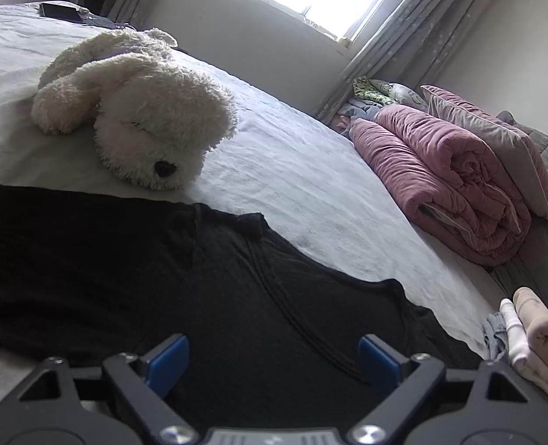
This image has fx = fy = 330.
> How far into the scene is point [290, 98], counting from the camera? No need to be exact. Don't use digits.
seven feet
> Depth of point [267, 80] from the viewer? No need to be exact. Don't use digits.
seven feet
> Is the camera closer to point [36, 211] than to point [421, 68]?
yes
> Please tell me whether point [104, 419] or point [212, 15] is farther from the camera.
point [212, 15]
